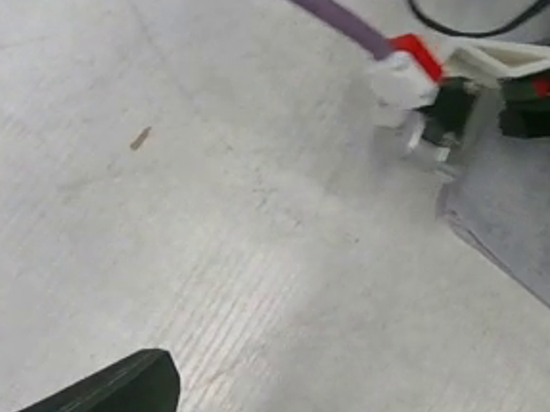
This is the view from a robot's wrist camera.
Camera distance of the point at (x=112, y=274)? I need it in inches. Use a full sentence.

From the lens, the point at (x=112, y=274) is about 13.0 inches away.

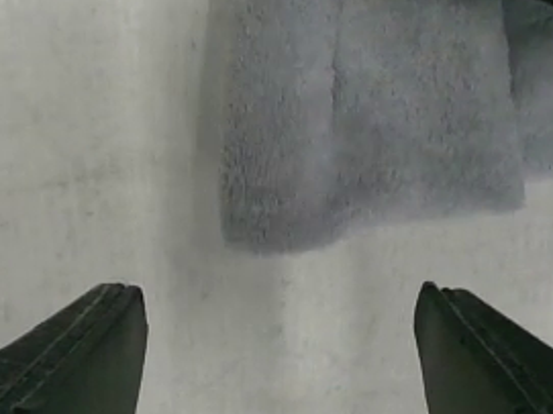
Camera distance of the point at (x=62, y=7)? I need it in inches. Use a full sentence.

From the lens, the point at (x=62, y=7) is about 8.8 inches away.

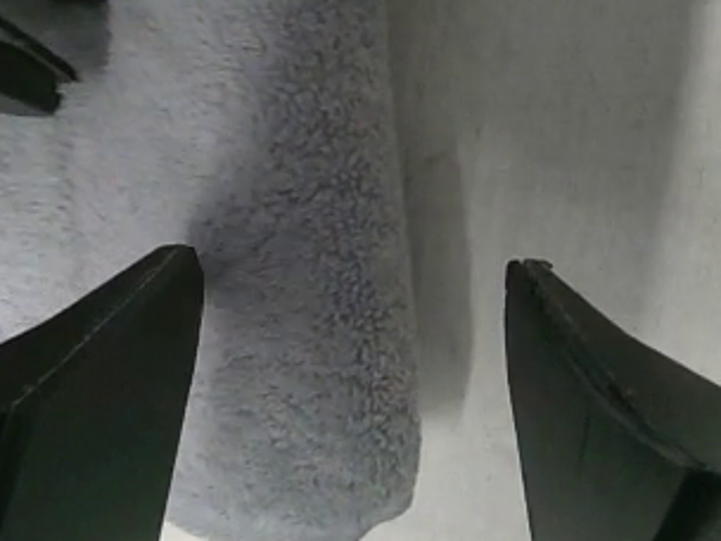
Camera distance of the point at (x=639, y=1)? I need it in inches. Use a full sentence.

From the lens, the point at (x=639, y=1) is about 5.8 inches away.

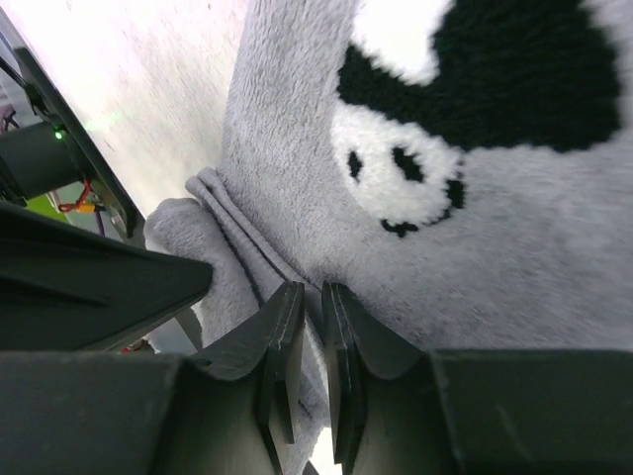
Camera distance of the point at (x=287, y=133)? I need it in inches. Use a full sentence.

From the lens, the point at (x=287, y=133) is about 5.0 inches away.

